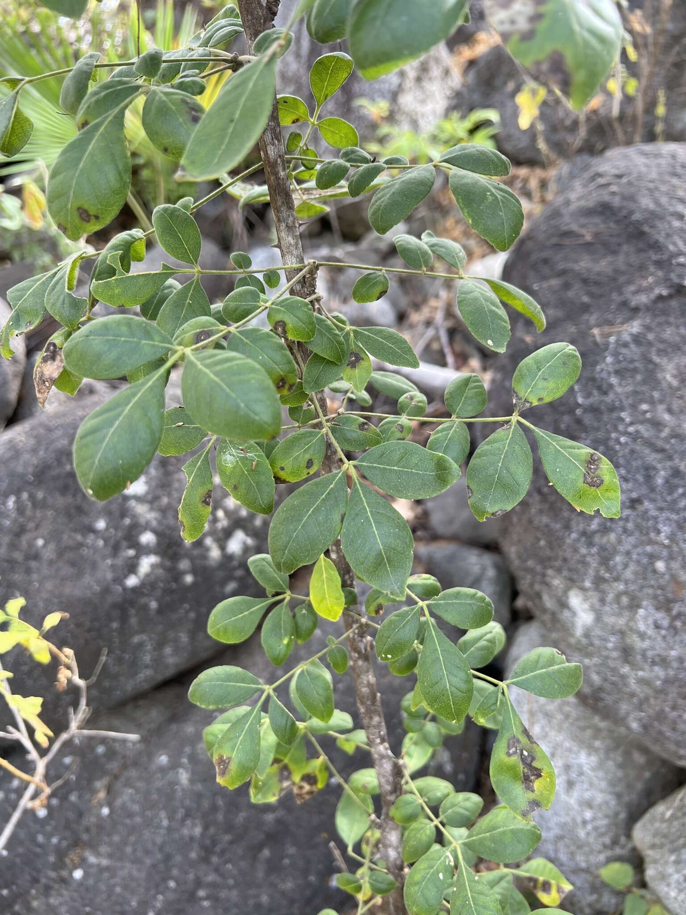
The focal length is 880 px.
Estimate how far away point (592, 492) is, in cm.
28.7
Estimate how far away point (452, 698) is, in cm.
30.0
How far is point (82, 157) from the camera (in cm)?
24.1
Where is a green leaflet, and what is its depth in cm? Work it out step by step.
Pixel: (90, 176)
Opposite edges: (69, 238), (131, 97)
Size in the image = sqrt((131 - 69)**2 + (238 - 97)**2) = 154 px
Actual size ~ 4.2 cm
Depth = focal length * actual size / size in the image = 880 * 4.2 / 154 = 24.0 cm
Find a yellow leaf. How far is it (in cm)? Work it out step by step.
Pixel: (327, 589)
Opposite edges: (321, 556), (331, 619)
Size in the image = sqrt((331 - 321)**2 + (619 - 556)**2) = 64 px
Actual size ~ 2.1 cm
Depth = focal length * actual size / size in the image = 880 * 2.1 / 64 = 28.9 cm
